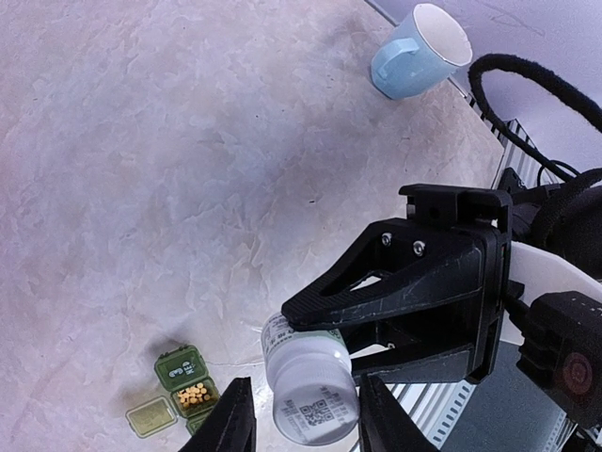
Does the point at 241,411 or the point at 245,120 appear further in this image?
the point at 245,120

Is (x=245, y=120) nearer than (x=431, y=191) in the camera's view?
No

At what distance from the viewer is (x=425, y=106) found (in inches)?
16.06

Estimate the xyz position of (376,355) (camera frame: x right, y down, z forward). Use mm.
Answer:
(30, 52, 126)

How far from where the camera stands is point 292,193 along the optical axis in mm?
323

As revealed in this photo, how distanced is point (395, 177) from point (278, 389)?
322 mm

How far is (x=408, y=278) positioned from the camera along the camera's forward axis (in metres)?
0.12

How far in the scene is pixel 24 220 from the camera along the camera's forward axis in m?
0.23

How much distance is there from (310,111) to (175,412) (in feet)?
1.07

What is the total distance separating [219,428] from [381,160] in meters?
0.34

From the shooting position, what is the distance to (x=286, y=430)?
0.274 ft

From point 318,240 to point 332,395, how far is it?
9.59 inches

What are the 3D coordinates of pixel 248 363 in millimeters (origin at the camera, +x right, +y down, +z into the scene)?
(-49, 125, 285)

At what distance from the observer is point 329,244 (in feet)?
1.08

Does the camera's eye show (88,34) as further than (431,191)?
Yes

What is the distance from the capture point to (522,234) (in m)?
0.16

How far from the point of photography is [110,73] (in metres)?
0.27
